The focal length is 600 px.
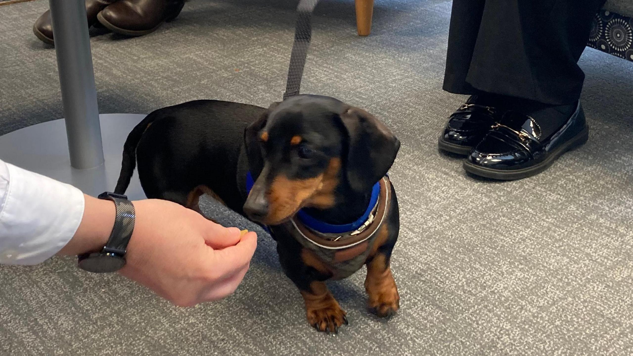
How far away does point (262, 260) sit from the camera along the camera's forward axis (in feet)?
3.55

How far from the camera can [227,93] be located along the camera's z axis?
5.73 feet

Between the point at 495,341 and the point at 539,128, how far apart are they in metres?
0.62

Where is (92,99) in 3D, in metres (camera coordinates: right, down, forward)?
(-0.47, -0.16, 1.26)

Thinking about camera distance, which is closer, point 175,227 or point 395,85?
point 175,227

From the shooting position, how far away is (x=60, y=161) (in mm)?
1343

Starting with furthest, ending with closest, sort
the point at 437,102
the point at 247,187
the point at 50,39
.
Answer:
the point at 50,39
the point at 437,102
the point at 247,187

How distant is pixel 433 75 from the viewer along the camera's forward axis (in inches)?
73.3

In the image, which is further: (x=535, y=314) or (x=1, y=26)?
(x=1, y=26)

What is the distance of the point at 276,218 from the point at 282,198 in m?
0.03

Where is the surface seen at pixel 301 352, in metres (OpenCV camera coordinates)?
(-0.02, 0.25, 0.88)

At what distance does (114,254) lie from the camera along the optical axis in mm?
479

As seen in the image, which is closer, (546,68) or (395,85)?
(546,68)

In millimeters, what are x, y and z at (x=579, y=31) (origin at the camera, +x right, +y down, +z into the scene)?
(581, -324, 1334)

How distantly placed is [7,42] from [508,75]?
176 centimetres

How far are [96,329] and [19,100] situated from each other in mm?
1033

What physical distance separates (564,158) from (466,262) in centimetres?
49

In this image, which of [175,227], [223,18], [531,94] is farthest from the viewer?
[223,18]

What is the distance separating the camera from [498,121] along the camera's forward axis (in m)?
1.38

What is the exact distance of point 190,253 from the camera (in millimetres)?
490

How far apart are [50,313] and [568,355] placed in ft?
2.57

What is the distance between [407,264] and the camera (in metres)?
1.05

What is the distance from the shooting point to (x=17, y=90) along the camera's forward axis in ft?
5.80
